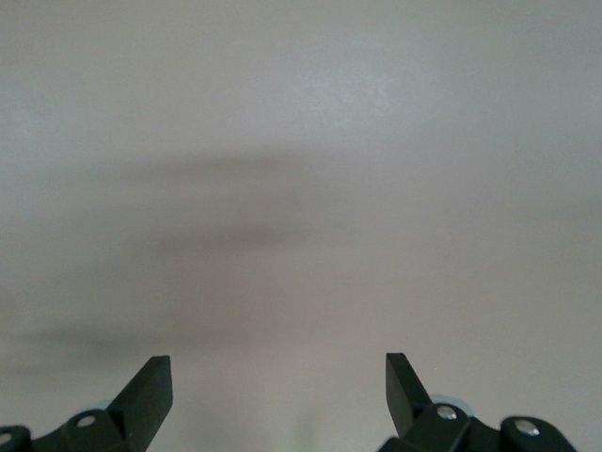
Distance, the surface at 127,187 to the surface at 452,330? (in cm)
Approximately 55.2 centimeters.
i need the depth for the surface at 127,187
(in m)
Its depth is about 0.519 meters.
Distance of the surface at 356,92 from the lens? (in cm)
Estimated at 49.4 centimeters.
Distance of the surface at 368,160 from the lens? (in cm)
Estimated at 51.8 centimeters.
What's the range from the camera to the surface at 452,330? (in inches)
The surface at 452,330 sits about 23.4 inches away.
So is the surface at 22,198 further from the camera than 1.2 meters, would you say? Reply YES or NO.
NO
